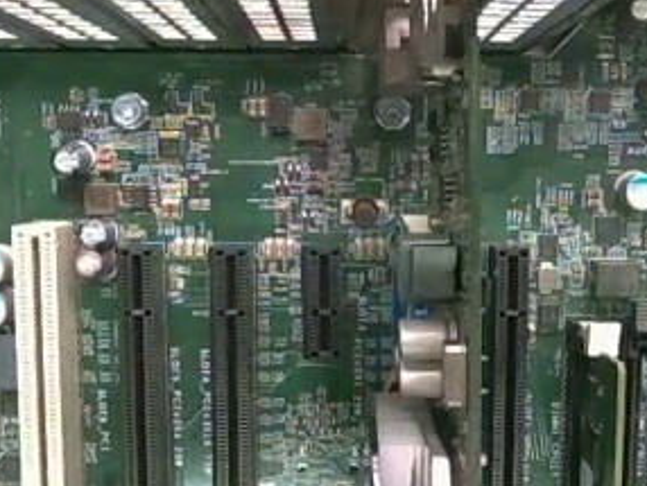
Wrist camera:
Estimate the camera's range to the gpu located at (417, 482). I need it in centimetres.
Somewhere near 12.9 centimeters.
depth from camera for the motherboard located at (329, 195)
I need it in centimetres.
Roughly 20.1 centimeters.
i need the depth for the surface at (356, 448)
I need it in centimetres.
20.4 centimeters, roughly.
Depth to the surface at (351, 283), please. I need it in centimetres.
20.2 centimeters, roughly.
Tell me how far into the scene the surface at (28, 435) sits, measured from the camera. I need it in centimetres.
Somewhere near 19.4 centimeters.
For this image, determine the depth of the surface at (313, 25). I need it in centimetres.
About 16.6 centimeters.
Camera distance of the surface at (62, 87) in centimetres?
Roughly 20.1 centimeters.
Looking at this photo, what's the depth of the surface at (641, 193) in centimetres?
That's 19.3 centimeters.
